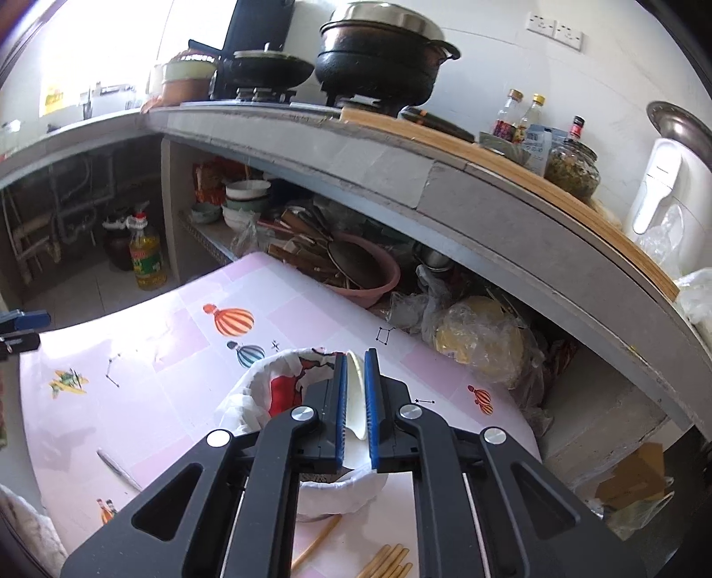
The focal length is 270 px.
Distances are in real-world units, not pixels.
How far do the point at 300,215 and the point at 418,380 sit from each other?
1.782 feet

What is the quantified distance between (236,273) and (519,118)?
2.567 ft

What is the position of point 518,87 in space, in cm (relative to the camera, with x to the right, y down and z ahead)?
(45.9, -57.2, 49.0)

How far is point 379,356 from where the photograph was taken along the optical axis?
0.410m

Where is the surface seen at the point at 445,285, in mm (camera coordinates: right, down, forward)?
(217, -20, 620)

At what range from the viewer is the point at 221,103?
43.1 centimetres

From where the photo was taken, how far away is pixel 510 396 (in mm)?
409

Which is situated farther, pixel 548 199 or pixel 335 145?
pixel 335 145

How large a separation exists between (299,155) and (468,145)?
21.9cm

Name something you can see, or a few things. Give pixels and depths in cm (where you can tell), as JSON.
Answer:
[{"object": "bag-lined holder", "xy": [266, 391], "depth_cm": 16.6}, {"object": "white spoon", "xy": [354, 408]}]

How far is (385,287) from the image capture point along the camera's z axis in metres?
0.600

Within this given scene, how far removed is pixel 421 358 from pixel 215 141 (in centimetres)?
56.7

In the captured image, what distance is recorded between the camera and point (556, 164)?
39.3cm

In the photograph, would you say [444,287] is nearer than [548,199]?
No

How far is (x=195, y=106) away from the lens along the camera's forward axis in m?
0.459

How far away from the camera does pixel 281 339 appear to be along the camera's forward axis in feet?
1.308

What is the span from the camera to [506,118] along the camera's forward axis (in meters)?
0.530

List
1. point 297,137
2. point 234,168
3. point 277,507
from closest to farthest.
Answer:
1. point 277,507
2. point 297,137
3. point 234,168
